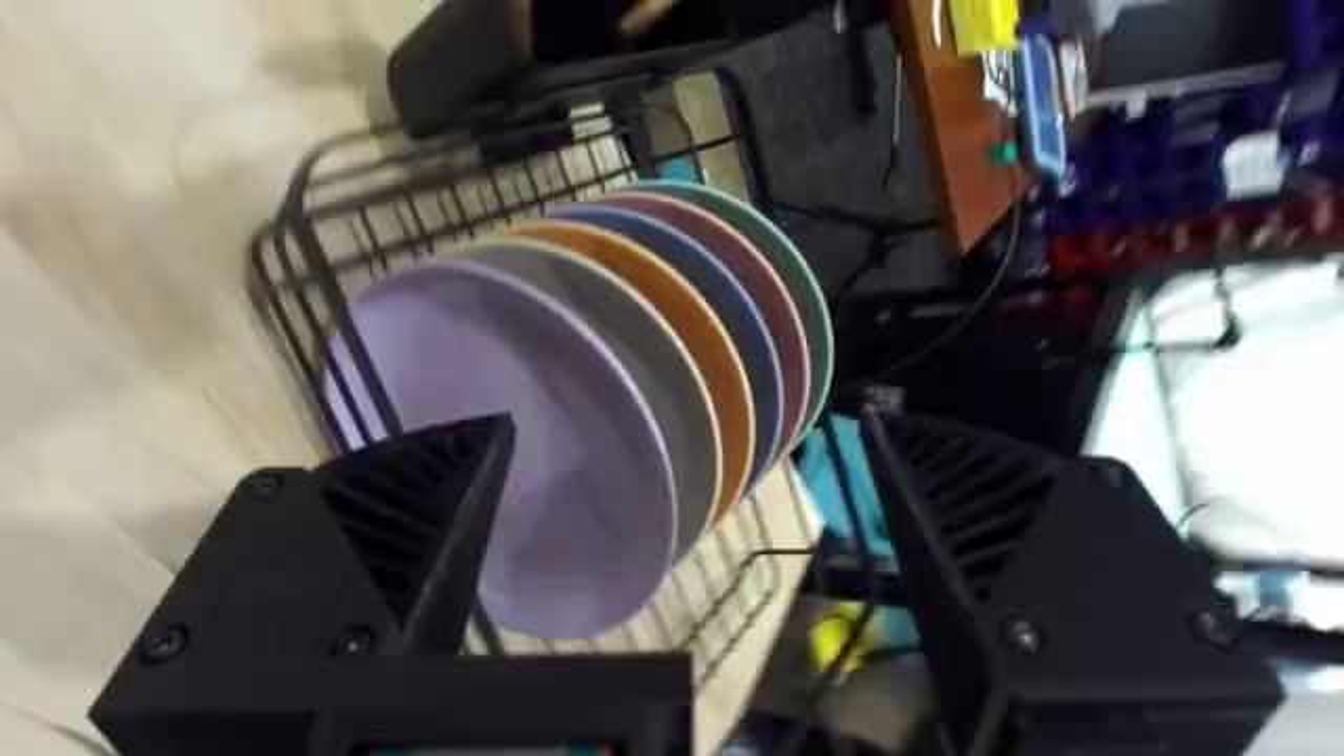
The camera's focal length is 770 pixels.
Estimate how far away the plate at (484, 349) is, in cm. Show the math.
Actual size: about 15.6 cm
Opposite edges: (454, 260), (620, 623)
Size in the image = sqrt((620 - 454)^2 + (623 - 260)^2) = 399 px
Depth = focal length * actual size / size in the image = 770 * 15.6 / 399 = 30.1 cm
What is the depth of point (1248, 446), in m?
2.60
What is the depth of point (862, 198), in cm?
350.4
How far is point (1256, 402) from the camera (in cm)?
252.4
